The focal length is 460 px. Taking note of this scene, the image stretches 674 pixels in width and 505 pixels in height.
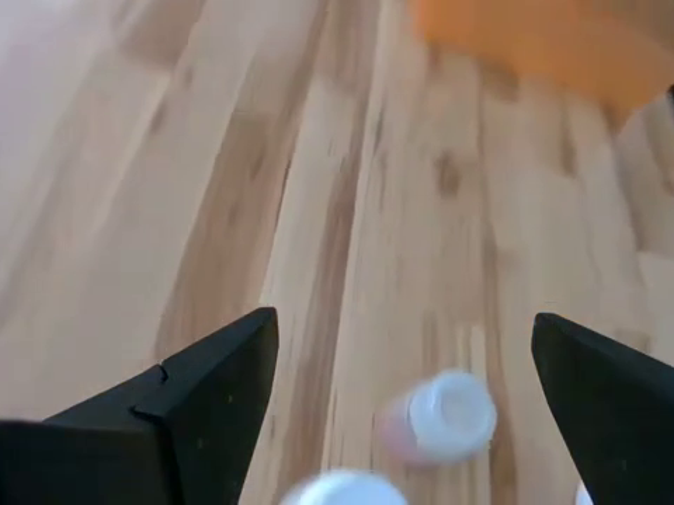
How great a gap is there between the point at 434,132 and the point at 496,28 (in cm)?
11.0

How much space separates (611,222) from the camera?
337mm

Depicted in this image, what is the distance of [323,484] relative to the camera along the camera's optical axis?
0.163m

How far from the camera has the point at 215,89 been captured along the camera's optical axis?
307 mm

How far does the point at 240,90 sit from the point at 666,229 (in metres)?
0.346

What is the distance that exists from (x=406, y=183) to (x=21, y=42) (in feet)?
0.823

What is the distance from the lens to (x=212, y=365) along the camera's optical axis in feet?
0.253

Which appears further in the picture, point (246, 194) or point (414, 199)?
point (414, 199)

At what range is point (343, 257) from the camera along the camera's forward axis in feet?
0.882

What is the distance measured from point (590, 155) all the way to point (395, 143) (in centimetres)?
18.0

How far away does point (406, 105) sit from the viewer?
34.3 cm

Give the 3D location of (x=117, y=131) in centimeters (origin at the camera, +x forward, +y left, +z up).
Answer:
(27.4, 12.7, 7.1)

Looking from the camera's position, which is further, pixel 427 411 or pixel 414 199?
pixel 414 199

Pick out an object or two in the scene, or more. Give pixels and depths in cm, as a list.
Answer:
- basket (552,41): 36.2 cm

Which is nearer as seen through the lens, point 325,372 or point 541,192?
point 325,372

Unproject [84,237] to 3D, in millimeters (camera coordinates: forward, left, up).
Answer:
(240, 127, 7)

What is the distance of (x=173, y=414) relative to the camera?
64 millimetres

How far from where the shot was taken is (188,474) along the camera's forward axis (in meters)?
0.068
